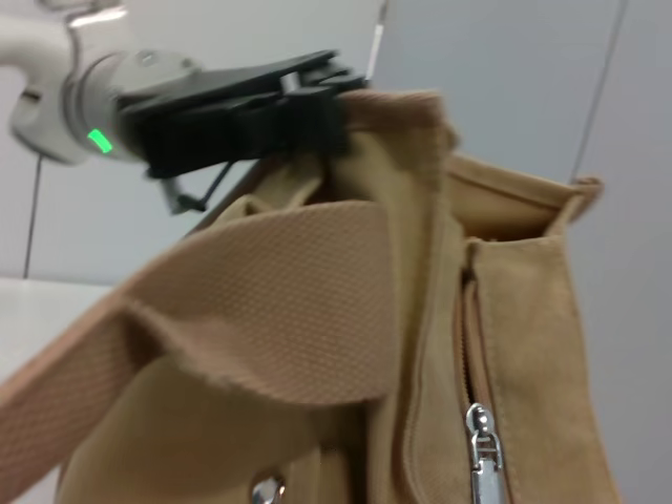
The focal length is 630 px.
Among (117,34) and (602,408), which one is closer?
(117,34)

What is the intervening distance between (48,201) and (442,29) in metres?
0.516

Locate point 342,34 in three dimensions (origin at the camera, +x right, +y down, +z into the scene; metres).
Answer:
(0.000, -0.303, 0.882)

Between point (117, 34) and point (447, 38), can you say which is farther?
point (447, 38)

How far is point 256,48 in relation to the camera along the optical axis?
32.71 inches

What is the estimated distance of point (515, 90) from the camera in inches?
26.95

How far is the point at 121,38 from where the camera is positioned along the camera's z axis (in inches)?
12.62

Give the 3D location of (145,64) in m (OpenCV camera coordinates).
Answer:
(-0.088, -0.084, 0.286)

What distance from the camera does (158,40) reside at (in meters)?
0.769

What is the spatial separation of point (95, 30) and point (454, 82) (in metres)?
0.528

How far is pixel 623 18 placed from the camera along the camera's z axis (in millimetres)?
576

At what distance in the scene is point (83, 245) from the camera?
0.786 m

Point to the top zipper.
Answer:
[462,345]

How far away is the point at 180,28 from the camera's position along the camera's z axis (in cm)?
77.7

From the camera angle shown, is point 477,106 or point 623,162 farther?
point 477,106

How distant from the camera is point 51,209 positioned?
75.7cm

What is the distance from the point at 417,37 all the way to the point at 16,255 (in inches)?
22.14

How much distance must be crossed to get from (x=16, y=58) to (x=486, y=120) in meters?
0.483
